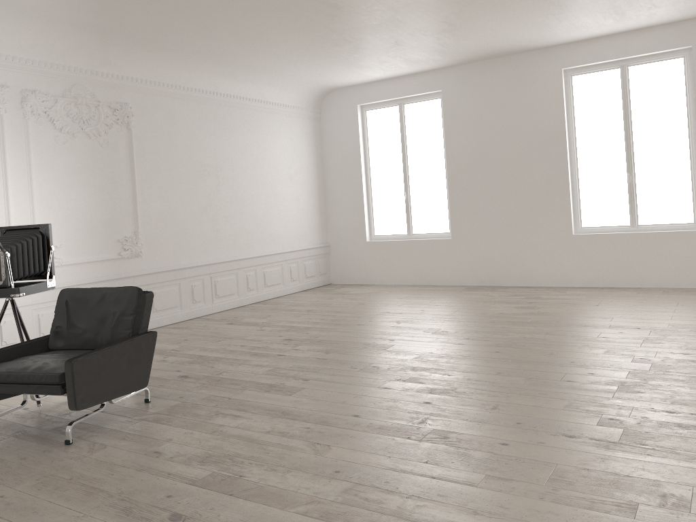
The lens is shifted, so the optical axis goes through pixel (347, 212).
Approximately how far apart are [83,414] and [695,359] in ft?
16.5

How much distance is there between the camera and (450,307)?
8.39 meters

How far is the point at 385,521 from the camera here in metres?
2.81

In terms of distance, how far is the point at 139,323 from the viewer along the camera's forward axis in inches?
191

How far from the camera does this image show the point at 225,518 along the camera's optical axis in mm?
2939

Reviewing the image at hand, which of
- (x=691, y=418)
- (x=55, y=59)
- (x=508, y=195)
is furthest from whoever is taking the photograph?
(x=508, y=195)

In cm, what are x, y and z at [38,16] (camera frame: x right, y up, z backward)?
(-341, 216, -662)

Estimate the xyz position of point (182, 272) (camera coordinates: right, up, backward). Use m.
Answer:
(-2.42, -0.87, -8.77)

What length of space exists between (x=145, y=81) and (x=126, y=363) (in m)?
5.01

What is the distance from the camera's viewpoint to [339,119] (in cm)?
1175

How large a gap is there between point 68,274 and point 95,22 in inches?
118

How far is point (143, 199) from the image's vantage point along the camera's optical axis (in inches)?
326

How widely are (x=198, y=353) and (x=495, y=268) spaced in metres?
5.51

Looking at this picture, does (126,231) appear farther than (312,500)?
Yes

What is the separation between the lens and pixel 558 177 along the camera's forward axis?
9.57 metres

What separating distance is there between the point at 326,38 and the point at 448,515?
664 cm

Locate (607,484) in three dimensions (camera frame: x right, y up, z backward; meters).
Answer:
(1.31, -1.37, -3.02)

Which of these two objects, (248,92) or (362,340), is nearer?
(362,340)

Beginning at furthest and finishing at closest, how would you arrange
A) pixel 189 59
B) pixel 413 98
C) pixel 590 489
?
pixel 413 98, pixel 189 59, pixel 590 489

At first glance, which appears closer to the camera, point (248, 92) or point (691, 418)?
point (691, 418)

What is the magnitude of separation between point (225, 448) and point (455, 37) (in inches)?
263

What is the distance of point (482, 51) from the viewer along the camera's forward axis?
952cm

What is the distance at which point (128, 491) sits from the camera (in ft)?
10.9
